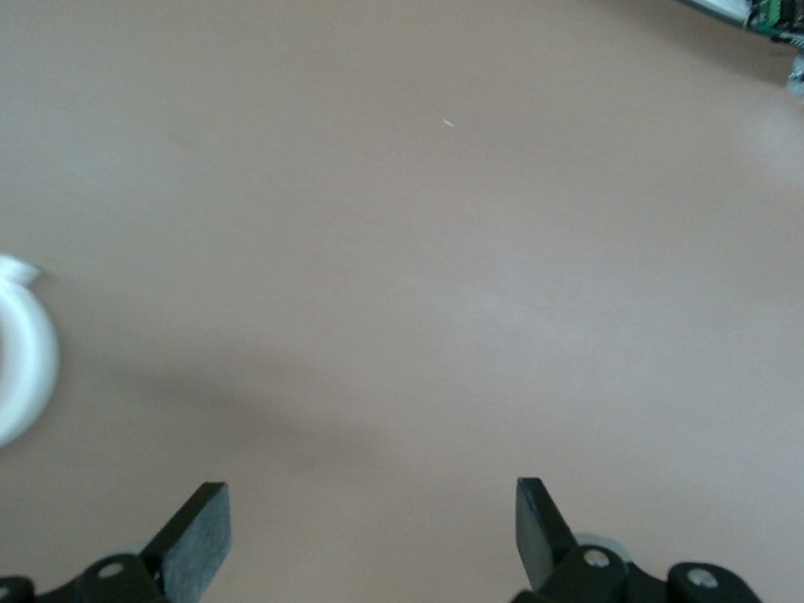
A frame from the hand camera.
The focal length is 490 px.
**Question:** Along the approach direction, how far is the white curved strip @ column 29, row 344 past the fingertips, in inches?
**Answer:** ~8.2 in

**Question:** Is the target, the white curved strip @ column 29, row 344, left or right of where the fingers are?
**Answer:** left

